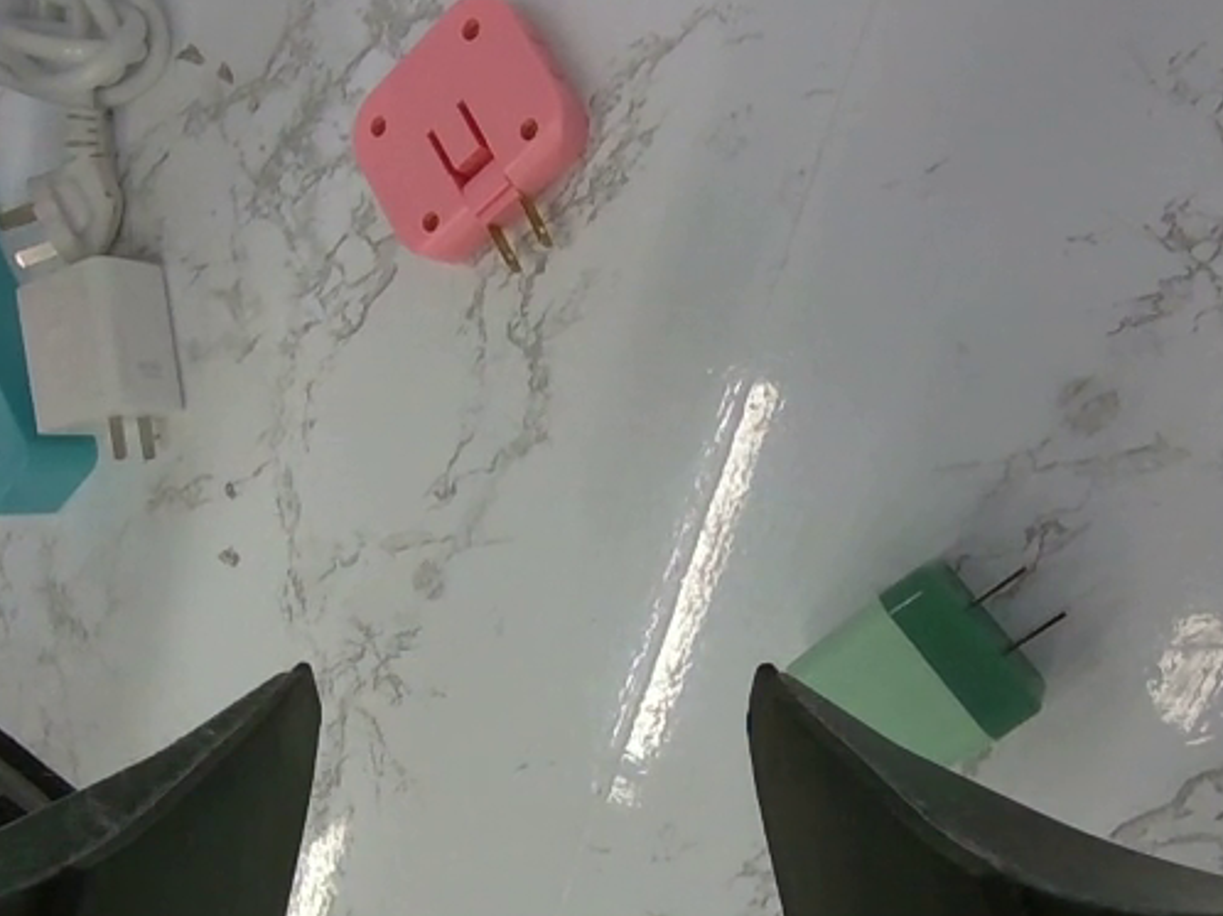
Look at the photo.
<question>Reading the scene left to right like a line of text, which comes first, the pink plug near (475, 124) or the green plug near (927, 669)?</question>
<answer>The pink plug.</answer>
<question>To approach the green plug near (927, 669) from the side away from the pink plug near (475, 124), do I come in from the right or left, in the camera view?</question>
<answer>Right.</answer>
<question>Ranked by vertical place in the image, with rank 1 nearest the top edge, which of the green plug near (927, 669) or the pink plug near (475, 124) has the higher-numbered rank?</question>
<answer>The green plug.</answer>
